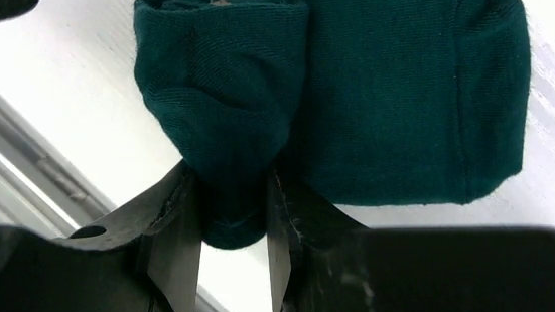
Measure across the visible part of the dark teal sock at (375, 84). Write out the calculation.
Real size ~ 10.4 cm
Edges: (162, 126), (529, 55)
Size in pixels = sqrt((529 - 162)**2 + (126 - 55)**2) = 374 px
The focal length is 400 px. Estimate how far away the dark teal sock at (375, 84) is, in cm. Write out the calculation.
Distance = focal length * real size / size in pixels = 400 * 10.4 / 374 = 11.1 cm
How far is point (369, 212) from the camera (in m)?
0.154
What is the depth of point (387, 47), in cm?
11.6
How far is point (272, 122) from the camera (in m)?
0.115
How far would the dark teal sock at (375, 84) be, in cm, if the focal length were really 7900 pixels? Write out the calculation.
Distance = focal length * real size / size in pixels = 7900 * 10.4 / 374 = 219.7 cm
